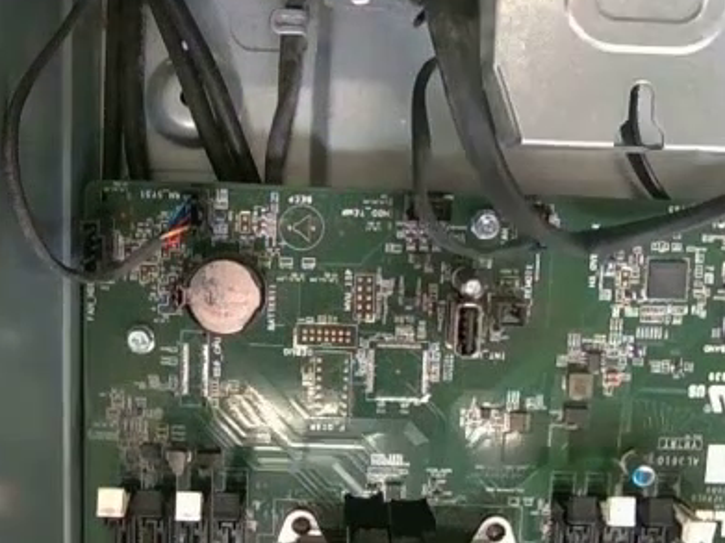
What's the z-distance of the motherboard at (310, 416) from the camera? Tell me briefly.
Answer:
The depth is 210 mm.
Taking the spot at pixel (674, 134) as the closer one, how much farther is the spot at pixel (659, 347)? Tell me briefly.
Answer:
Something like 90 mm.
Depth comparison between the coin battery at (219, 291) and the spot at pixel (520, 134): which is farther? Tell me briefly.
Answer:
It's the coin battery at (219, 291).
